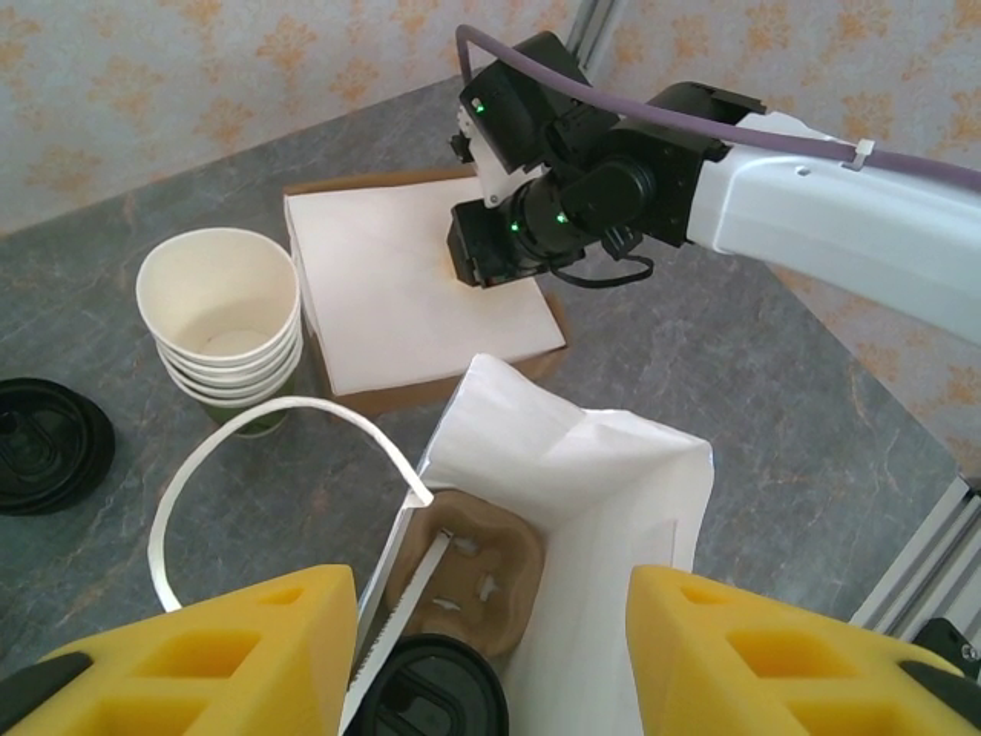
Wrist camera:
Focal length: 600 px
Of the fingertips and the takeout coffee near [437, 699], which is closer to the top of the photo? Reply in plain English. The fingertips are closer to the top edge than the takeout coffee near [437, 699].
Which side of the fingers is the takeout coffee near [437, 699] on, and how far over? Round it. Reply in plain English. Lining my fingers up with the takeout coffee near [437, 699] takes a sideways move of 3 cm left.
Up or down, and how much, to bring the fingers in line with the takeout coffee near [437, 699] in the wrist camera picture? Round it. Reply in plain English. For the arm to point straight at the takeout coffee near [437, 699], its up/down shift in the gripper's own frame is 23 cm down.
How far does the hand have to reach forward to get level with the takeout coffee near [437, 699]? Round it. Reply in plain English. To be level with the takeout coffee near [437, 699], the gripper must still advance 14 cm.
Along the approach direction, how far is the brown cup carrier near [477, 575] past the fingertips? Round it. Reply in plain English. In the pointing direction, the distance still to close between the jaws and the brown cup carrier near [477, 575] is 28 cm.
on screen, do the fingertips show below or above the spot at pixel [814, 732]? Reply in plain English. The fingertips appear above the spot at pixel [814, 732] in the camera image.
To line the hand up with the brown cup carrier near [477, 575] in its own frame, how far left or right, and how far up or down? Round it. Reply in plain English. Aligning the claw with the brown cup carrier near [477, 575] in the tool frame takes 1 cm left and 28 cm down.
